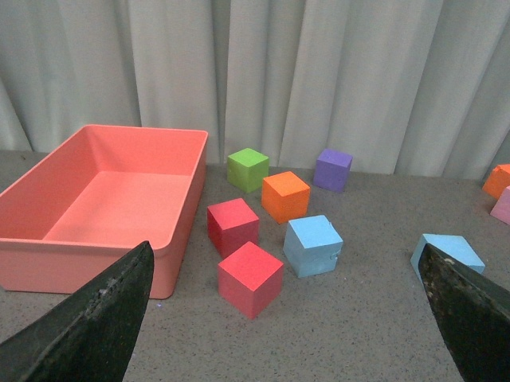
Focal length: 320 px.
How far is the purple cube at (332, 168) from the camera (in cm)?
64.8
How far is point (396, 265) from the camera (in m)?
0.489
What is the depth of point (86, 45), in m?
0.595
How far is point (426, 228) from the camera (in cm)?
57.1
